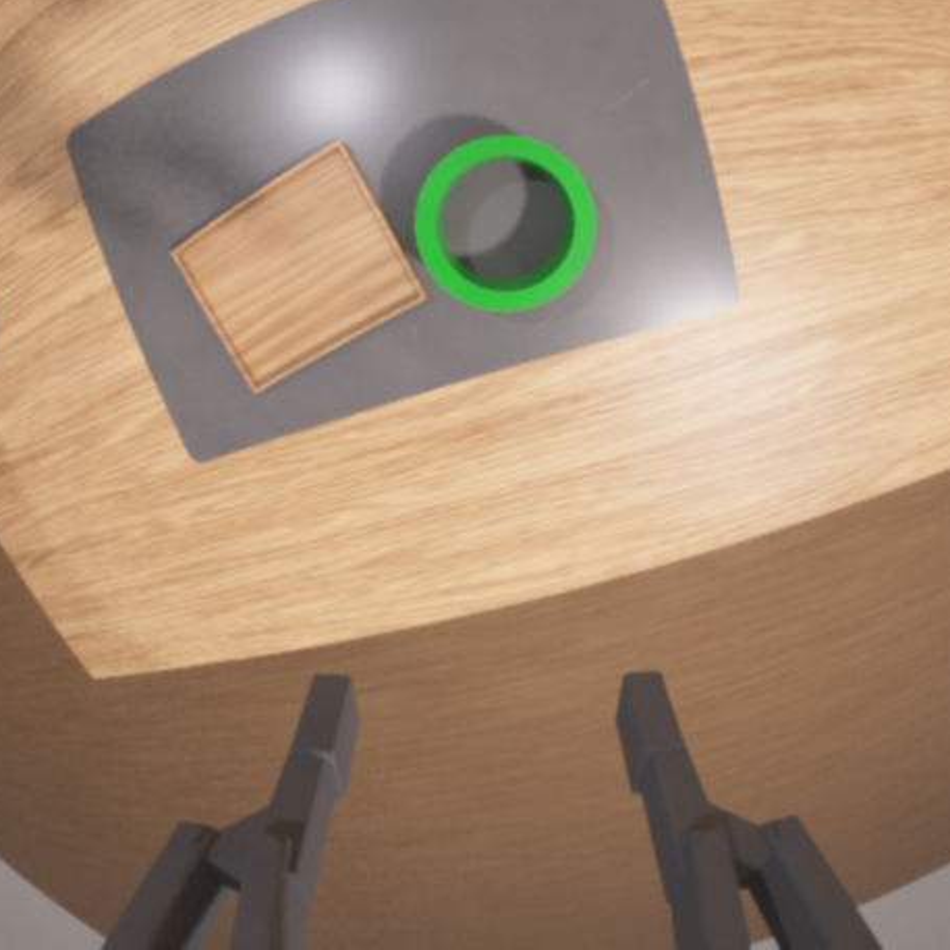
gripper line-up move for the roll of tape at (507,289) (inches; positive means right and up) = +0.5, +2.3
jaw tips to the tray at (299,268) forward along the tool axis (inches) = 11.2
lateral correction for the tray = left
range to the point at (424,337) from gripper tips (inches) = 11.5
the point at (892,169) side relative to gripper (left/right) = right
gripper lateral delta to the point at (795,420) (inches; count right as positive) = +9.1
